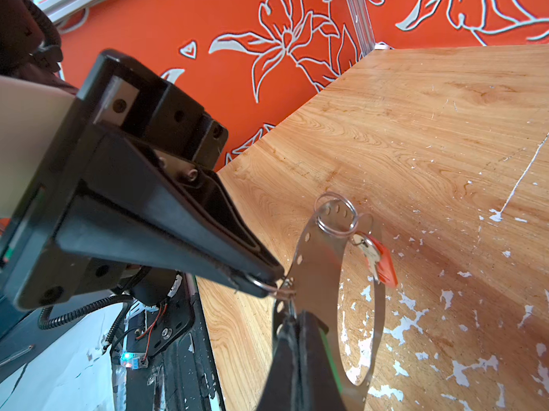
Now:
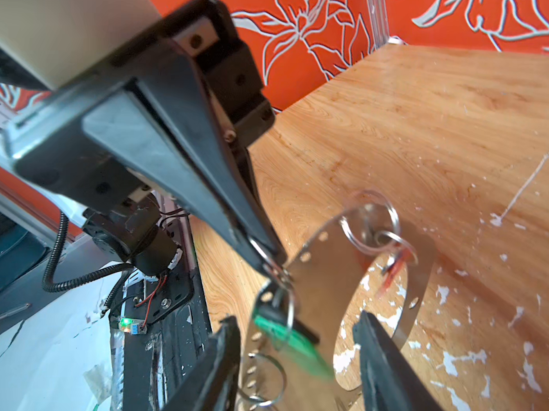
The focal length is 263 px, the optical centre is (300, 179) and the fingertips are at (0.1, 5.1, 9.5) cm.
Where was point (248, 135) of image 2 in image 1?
[210, 158]
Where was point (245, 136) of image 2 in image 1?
[207, 162]
